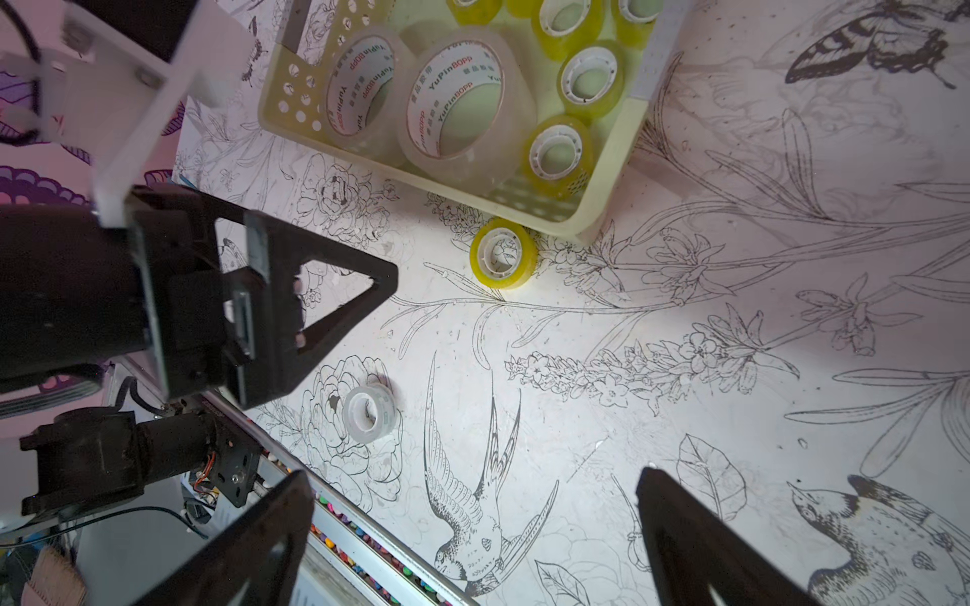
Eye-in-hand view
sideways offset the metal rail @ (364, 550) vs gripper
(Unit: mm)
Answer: About 103 millimetres left, I think.
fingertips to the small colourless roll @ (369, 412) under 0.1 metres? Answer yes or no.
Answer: no
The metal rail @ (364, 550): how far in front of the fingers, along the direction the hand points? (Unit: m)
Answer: Around 0.119 metres forward.
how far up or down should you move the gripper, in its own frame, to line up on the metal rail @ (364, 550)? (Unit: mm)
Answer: The up/down offset of the metal rail @ (364, 550) from the tool axis, in the gripper's frame, is 244 millimetres down.
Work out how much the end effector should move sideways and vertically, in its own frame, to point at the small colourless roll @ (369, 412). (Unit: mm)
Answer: It's 101 millimetres left and 143 millimetres down in the gripper's frame.
